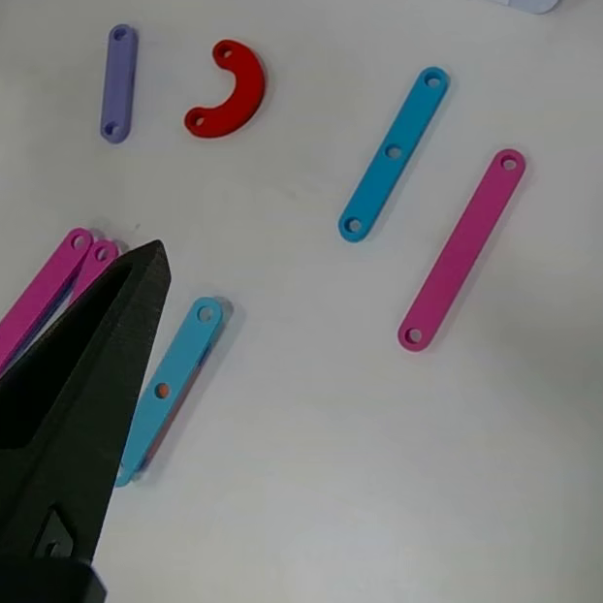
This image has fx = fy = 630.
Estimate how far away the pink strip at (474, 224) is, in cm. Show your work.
Physical size ≈ 13.1 cm
Endpoints: (407, 349), (515, 151)
Apparent size = sqrt((515 - 407)^2 + (349 - 151)^2) = 226 px
Distance from the camera = focal length * physical size / apparent size = 630 * 13.1 / 226 = 36.5 cm
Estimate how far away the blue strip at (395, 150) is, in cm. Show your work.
Physical size ≈ 12.0 cm
Endpoints: (346, 240), (441, 69)
Apparent size = sqrt((441 - 346)^2 + (240 - 69)^2) = 196 px
Distance from the camera = focal length * physical size / apparent size = 630 * 12.0 / 196 = 38.6 cm
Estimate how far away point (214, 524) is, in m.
0.35
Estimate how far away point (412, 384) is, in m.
0.35
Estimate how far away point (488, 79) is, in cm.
38.3
